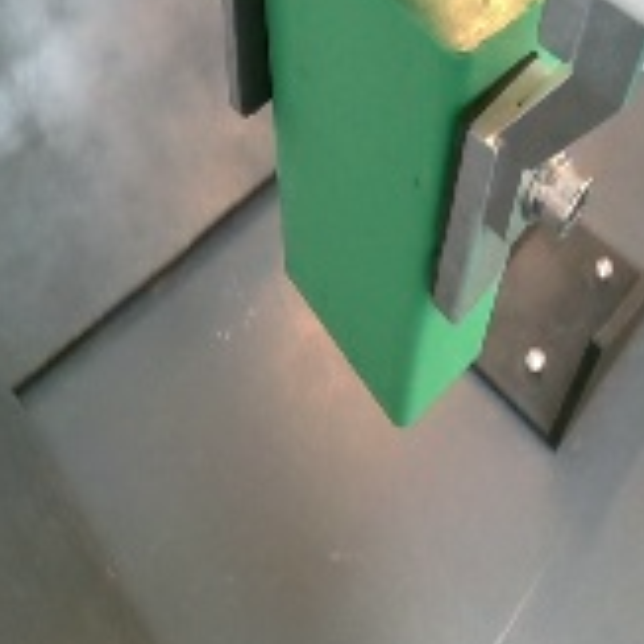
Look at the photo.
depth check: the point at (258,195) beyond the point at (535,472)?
yes
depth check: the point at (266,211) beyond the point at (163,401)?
yes
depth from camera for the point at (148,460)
33.8 cm
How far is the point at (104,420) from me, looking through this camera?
34.8 cm
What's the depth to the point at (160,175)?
38.8 cm
